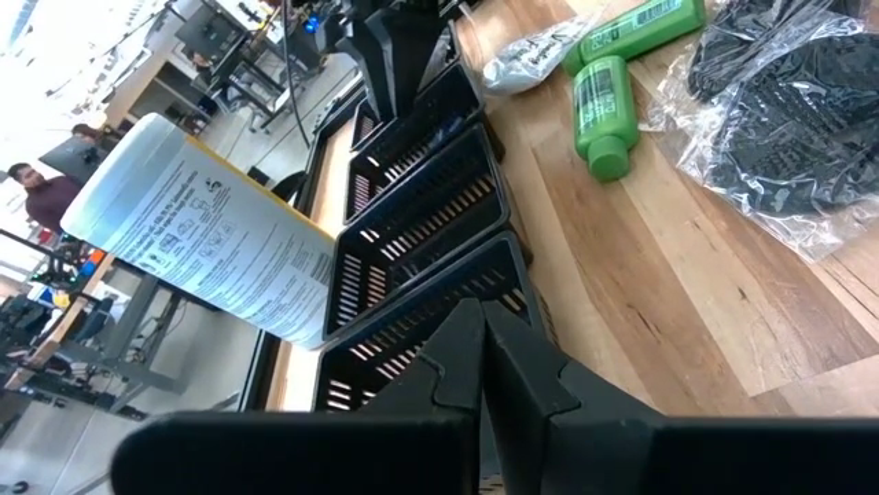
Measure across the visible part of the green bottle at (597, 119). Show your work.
True size ≈ 3.8 cm
Opposite edges: (574, 123), (636, 115)
Size in pixels = √((636 - 574)² + (123 - 115)²) = 63 px
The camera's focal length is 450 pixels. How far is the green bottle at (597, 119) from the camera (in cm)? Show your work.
Depth = focal length × true size / size in pixels = 450 × 3.8 / 63 = 27.1 cm
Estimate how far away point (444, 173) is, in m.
0.35
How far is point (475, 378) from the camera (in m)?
0.07
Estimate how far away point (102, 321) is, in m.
2.86
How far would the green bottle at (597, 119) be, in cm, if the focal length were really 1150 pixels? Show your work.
Depth = focal length × true size / size in pixels = 1150 × 3.8 / 63 = 69.4 cm
